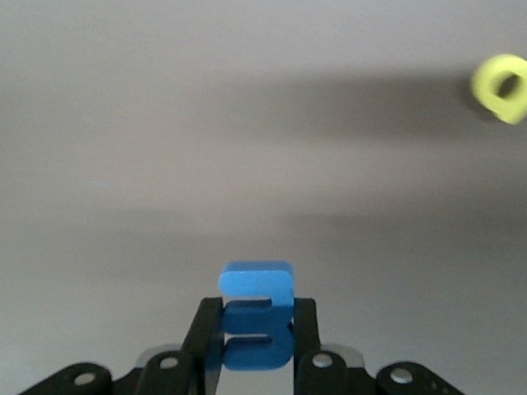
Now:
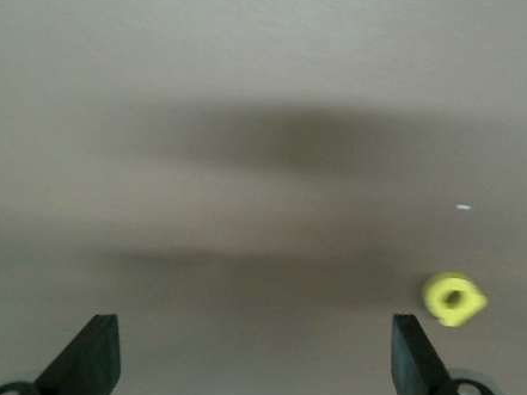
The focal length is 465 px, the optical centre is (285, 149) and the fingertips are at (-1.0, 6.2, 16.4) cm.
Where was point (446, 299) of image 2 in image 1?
[498, 88]
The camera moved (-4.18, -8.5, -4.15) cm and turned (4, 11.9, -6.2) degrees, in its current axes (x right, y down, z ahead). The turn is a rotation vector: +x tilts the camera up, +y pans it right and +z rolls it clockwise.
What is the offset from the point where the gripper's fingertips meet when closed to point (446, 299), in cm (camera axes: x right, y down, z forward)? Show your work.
In image 1: (498, 88)
Lens distortion: small
With the camera's turn undone = (498, 88) rotated by (-4, -11.9, 6.2) degrees = (392, 140)
Parallax in y = 140 − 299 = -159 px
Pixels from centre = 140 − 149 = -9 px
Depth = (focal length × move down − pixels from centre × move ahead) / parallax = (465 × (-8.5) − (-9) × (-4.15)) / (-159) = (-3952.5 − 37.35) / (-159) = -3989.85 / (-159) = 25.1 cm
Right of the camera = (x − centre x) × depth / focal length = (446 − 285) × 25.1 / 465 = 8.7 cm
Down from the camera = (y − centre y) × depth / focal length = (299 − 149) × 25.1 / 465 = 8.1 cm
Offset = (right, down, depth) − fingertips = (8.7, 8.1, 25.1) − (-1.0, 6.2, 16.4) = (9.7, 1.9, 8.7) cm
Between the fingers? no
